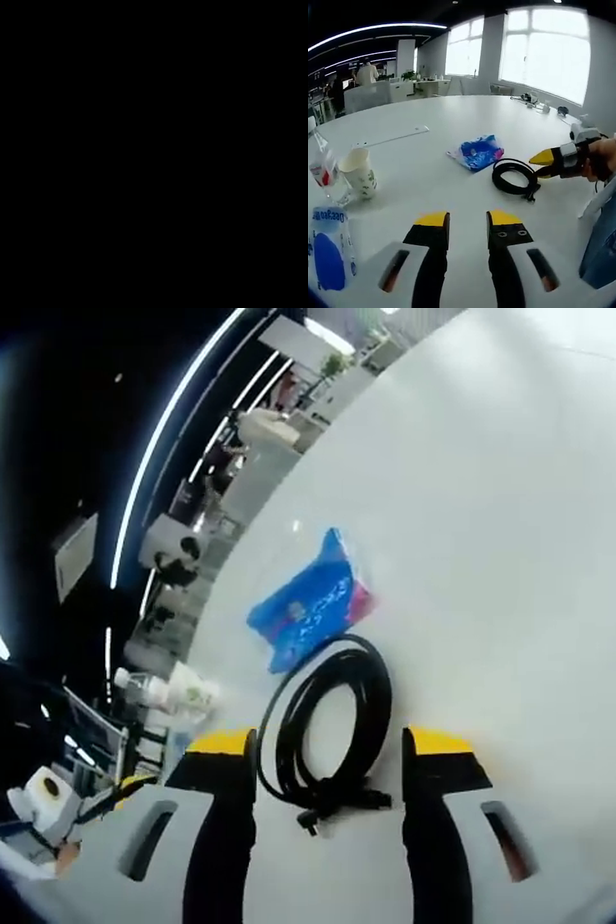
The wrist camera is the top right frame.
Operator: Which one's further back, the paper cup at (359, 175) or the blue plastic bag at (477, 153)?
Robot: blue plastic bag
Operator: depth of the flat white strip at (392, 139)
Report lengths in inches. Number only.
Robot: 15.7
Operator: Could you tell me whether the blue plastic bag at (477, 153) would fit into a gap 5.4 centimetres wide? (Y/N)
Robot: N.
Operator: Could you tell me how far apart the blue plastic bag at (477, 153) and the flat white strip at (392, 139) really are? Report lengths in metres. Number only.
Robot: 0.284
